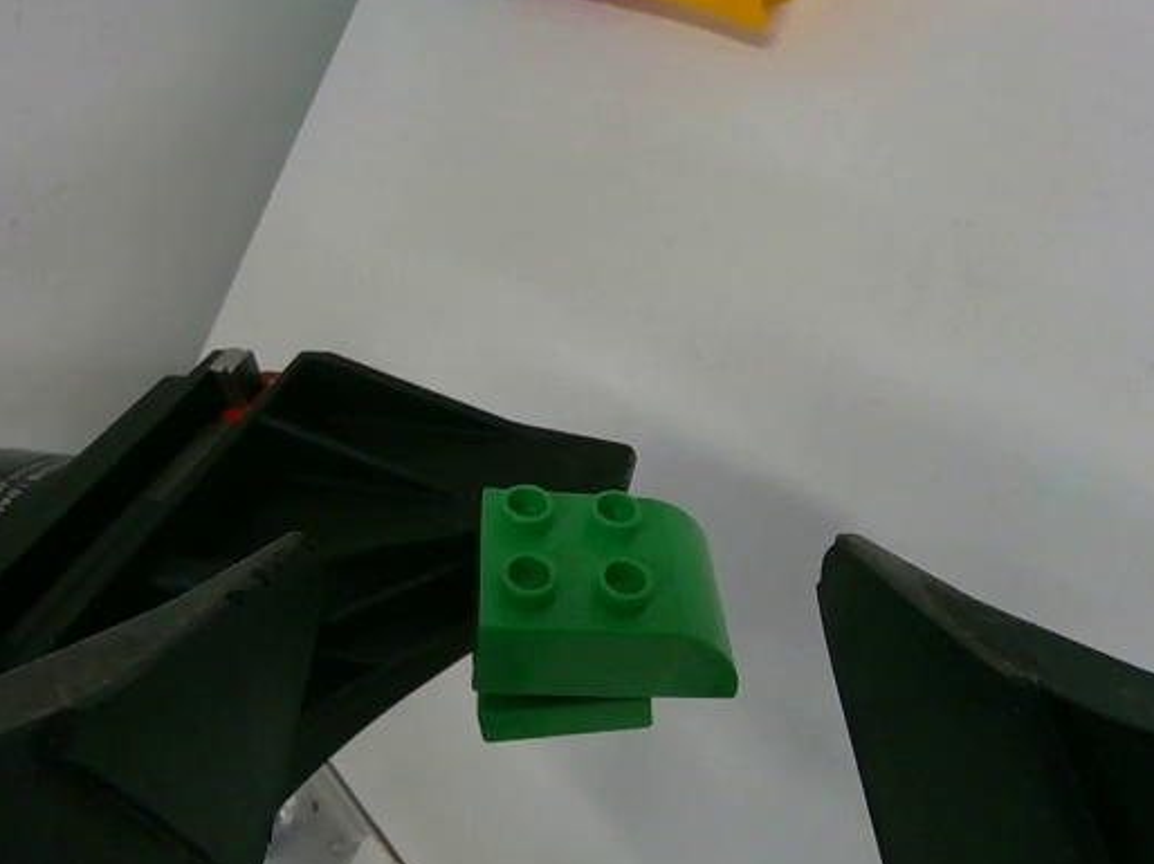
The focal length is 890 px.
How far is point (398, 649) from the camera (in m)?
0.180
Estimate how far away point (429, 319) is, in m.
0.527
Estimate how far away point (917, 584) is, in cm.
11.5
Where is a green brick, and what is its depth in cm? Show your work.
Position in the image: (598, 580)
Edges: (481, 589), (716, 595)
Size in the image = sqrt((716 - 481)**2 + (595 - 589)**2) = 235 px
True size ~ 4.1 cm
Depth = focal length * true size / size in the image = 890 * 4.1 / 235 = 15.5 cm
